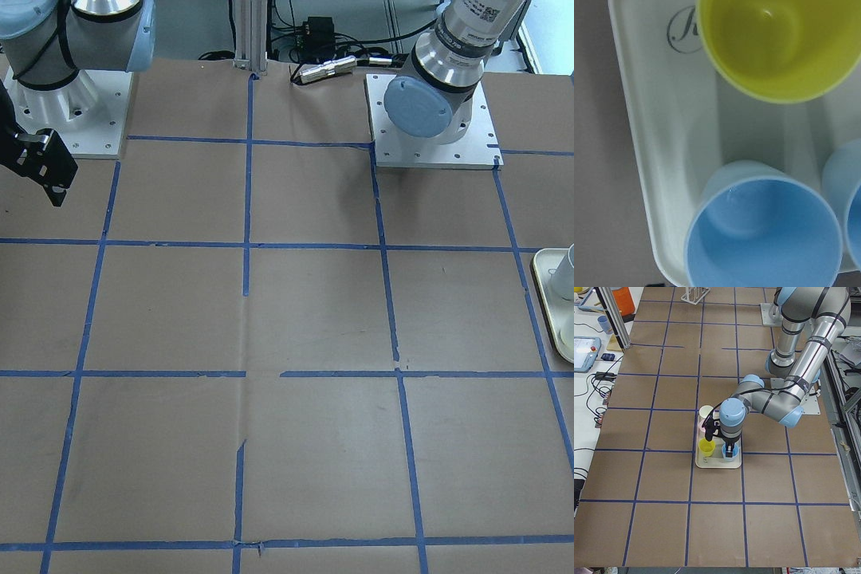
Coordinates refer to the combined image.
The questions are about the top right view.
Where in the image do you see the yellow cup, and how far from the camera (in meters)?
(786, 16), 0.245 meters

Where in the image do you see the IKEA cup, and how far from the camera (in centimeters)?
(763, 253), 24.9 centimeters

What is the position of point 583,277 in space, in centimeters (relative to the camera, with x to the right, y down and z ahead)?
(-9.4, 9.5, 28.6)

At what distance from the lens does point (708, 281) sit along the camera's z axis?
0.214m

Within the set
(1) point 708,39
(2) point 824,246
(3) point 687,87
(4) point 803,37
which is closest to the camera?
(1) point 708,39

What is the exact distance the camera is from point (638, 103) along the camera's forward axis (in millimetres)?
263

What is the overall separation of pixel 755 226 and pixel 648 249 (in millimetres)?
77

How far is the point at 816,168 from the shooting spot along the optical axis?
0.910 ft

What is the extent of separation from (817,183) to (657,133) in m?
0.116

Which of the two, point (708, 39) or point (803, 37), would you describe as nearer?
point (708, 39)

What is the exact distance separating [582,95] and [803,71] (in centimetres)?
14.2

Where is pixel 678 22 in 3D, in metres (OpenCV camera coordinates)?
(-0.025, -0.076, 0.257)

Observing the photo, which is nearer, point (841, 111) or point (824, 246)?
point (824, 246)

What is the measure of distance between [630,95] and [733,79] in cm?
9.1

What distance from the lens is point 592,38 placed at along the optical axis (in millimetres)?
259

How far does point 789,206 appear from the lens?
25.7 centimetres

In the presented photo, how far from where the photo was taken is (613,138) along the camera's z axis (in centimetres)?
27.0

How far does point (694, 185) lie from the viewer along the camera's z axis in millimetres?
276

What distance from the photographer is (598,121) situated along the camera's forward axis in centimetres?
26.8
